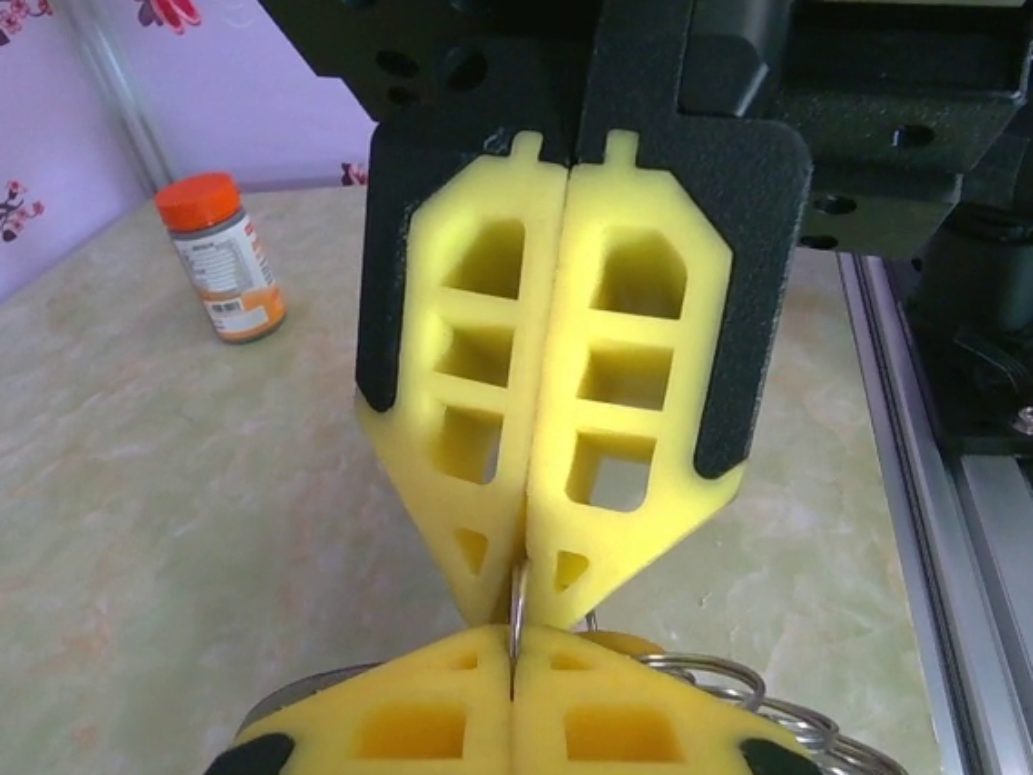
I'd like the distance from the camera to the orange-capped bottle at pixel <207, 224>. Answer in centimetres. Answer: 45.8
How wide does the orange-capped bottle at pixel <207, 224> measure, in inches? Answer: 2.0
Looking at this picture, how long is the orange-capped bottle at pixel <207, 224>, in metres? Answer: 0.115
